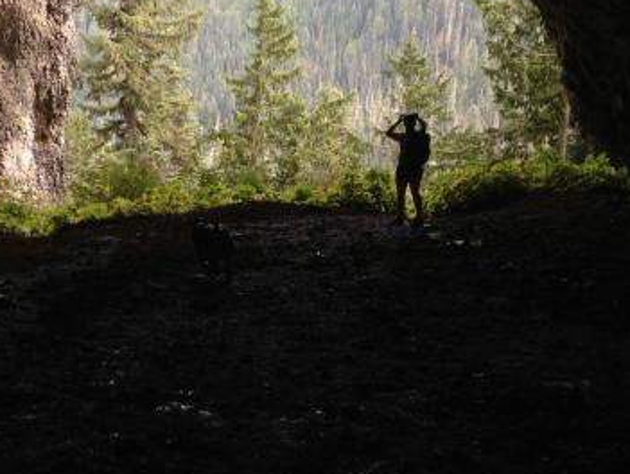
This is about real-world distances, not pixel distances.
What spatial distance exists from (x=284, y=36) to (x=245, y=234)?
3417cm

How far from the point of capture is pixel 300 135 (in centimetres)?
4480

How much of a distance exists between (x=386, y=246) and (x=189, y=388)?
235 inches

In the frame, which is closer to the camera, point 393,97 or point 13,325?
point 13,325

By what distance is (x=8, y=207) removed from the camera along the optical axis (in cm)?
1601

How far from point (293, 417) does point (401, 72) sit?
164 ft

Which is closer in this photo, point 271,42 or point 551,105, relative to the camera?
point 551,105

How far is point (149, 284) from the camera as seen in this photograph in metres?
8.86

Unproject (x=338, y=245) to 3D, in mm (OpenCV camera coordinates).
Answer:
(333, 114, 11619)

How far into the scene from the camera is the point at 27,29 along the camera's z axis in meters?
26.2

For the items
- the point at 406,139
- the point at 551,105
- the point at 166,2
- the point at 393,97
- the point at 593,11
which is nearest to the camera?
the point at 406,139

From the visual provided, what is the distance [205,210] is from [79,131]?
3896 cm

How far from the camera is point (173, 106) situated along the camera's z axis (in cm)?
4238

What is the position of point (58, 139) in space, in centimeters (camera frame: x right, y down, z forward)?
(-946, -359, 2900)

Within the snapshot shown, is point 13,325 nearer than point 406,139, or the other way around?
point 13,325

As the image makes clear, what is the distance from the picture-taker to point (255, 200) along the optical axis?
1814 cm

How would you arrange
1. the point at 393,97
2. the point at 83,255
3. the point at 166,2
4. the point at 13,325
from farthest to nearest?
the point at 393,97
the point at 166,2
the point at 83,255
the point at 13,325

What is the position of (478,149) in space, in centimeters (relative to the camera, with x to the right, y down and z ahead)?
(796, -426, 3943)

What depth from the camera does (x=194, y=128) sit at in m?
47.9

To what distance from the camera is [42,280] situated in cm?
880

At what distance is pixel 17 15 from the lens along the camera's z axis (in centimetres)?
2561

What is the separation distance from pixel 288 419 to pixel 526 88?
29842 millimetres

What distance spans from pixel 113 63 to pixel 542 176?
29884mm
